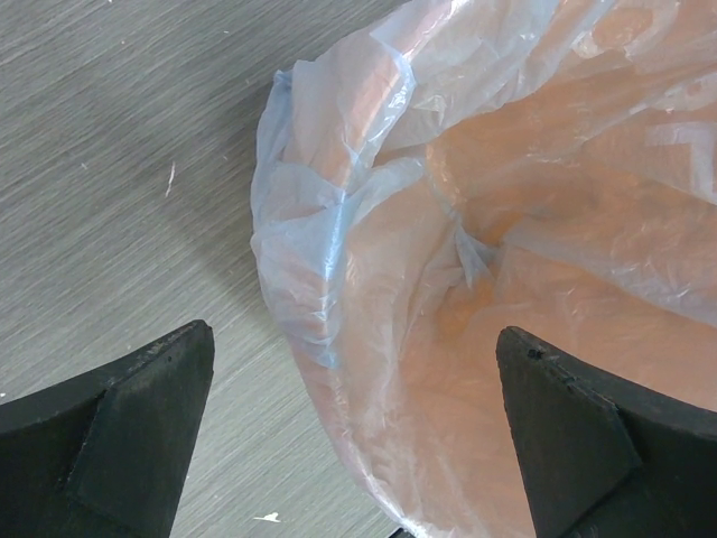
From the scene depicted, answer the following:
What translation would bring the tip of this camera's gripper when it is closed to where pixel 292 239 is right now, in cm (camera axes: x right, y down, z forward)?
(-2.1, -2.9, 1.7)

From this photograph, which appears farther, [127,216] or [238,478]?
[238,478]

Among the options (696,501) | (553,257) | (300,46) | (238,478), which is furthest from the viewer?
(238,478)

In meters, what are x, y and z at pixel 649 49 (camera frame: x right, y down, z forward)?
(0.142, -0.107, 0.233)

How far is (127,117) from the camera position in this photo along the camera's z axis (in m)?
0.335

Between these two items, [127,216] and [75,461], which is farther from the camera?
[127,216]

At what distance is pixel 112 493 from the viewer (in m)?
0.088

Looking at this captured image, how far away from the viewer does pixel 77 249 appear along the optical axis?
1.111 ft

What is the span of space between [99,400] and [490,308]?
313 mm

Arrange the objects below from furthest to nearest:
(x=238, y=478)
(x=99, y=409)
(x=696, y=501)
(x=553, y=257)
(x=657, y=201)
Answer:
(x=238, y=478) > (x=553, y=257) > (x=657, y=201) > (x=99, y=409) > (x=696, y=501)

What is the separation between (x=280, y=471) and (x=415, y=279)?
0.201m

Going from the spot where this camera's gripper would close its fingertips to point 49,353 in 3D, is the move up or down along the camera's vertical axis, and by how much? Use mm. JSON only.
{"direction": "down", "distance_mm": 42}

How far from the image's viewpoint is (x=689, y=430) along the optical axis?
64 mm

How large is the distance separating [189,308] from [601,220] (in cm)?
29.6

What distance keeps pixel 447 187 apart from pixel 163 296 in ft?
0.766

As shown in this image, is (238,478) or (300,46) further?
(238,478)

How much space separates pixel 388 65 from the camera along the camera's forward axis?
0.524 feet

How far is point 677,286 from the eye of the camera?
0.258 metres

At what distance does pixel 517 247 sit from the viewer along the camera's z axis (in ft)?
1.195

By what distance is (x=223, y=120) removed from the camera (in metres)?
0.355

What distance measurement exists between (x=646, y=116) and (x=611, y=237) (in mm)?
74

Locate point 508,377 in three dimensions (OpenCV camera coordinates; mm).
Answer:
(42, 31, 136)

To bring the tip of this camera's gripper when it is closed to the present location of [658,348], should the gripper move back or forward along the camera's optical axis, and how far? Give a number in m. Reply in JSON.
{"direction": "forward", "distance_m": 0.105}

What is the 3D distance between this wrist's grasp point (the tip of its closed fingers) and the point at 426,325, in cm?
22.7

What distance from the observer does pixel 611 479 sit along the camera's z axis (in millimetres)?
80

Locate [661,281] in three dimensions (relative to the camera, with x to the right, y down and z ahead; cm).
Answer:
(16.8, 0.7, 26.5)

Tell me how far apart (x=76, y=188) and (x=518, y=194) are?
313 millimetres
